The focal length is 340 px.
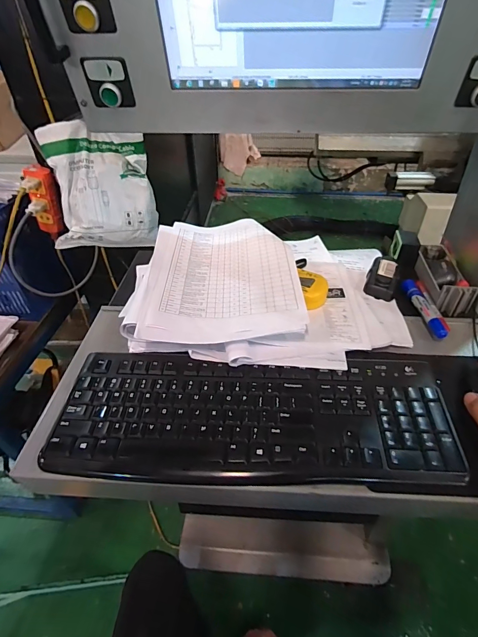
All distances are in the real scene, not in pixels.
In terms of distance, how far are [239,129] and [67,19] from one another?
0.24 m

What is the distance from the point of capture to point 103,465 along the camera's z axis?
0.36 meters

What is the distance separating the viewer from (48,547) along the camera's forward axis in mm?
1267

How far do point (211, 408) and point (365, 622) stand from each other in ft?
3.85

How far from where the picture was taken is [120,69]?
457 millimetres

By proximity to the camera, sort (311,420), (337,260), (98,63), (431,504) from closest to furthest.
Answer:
(311,420), (98,63), (337,260), (431,504)

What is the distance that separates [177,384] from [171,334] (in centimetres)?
6.4

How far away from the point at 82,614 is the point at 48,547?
259 mm

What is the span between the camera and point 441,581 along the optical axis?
112.9 centimetres

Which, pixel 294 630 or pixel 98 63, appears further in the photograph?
pixel 294 630

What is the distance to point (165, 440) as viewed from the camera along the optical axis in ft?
1.22

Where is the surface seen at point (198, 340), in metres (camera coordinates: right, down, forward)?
(-0.051, 0.028, 0.440)

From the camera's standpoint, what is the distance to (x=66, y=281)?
1.12m

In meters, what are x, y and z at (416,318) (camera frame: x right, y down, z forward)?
(0.270, 0.000, 0.507)

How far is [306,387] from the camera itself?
0.41m

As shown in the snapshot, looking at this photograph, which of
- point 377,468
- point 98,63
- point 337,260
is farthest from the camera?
point 337,260

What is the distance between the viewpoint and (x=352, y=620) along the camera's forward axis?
1.09 m

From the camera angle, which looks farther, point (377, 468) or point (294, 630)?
point (294, 630)

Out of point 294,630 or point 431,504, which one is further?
point 431,504

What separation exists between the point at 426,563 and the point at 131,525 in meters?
1.04

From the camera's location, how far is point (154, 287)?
49.0 centimetres

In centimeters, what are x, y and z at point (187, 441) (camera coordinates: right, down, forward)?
(-5.4, 13.1, 37.0)

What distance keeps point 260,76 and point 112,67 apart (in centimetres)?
19.7
